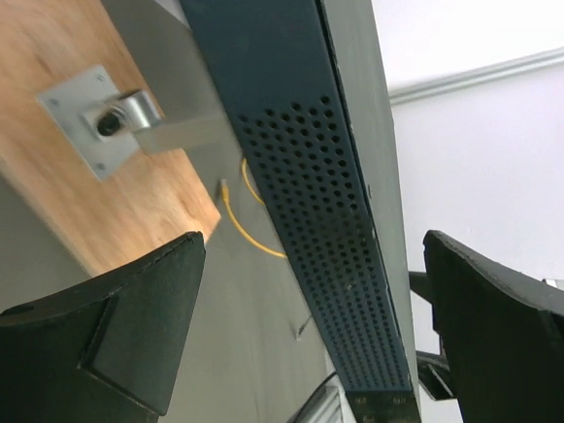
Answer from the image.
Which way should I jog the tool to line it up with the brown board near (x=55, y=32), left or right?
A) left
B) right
A
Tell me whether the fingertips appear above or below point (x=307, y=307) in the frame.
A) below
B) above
B
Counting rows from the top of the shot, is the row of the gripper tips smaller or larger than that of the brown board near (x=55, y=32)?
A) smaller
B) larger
B
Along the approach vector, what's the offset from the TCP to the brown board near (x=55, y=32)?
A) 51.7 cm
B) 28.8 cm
B
